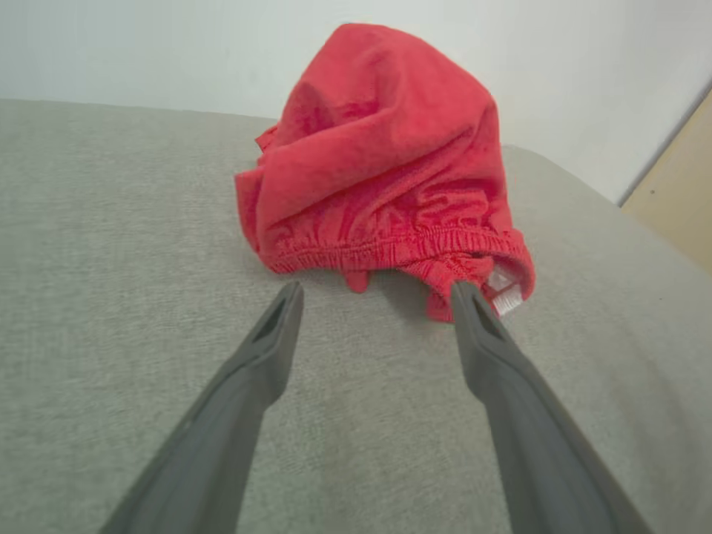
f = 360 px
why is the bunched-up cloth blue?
it isn't blue, the bunched-up cloth is red.
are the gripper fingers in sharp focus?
no, the gripper fingers look blurry and out of focus.
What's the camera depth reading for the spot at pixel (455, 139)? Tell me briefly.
Roughly 18.7 cm from the viewpoint.
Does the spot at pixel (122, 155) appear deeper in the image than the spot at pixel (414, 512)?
yes
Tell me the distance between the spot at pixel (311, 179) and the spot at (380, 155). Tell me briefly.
Straight line: 3.4 cm.
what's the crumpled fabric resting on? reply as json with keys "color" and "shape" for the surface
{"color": "grey", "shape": "flat"}
